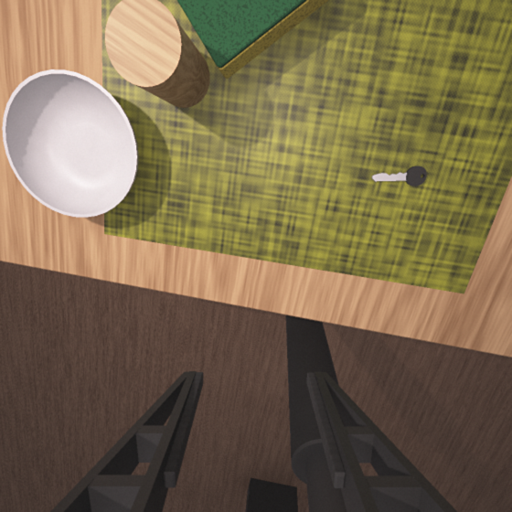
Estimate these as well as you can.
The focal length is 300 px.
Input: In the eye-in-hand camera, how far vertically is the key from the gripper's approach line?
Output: Target offset 7.4 cm up.
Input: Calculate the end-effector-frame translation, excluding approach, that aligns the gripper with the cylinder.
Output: Jog 6.9 cm left and 15.4 cm up.
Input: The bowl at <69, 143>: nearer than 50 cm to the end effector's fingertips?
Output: Yes.
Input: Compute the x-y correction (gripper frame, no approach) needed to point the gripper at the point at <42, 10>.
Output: That's 20.0 cm left and 22.6 cm up.
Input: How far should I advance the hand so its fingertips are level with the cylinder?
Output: Around 14.1 cm forward.
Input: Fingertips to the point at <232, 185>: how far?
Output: Distance is 24.2 cm.
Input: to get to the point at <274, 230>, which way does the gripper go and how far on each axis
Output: Head 2.1 cm right, 1.7 cm up and 23.2 cm forward.
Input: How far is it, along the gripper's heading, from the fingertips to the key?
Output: Approx. 21.4 cm.
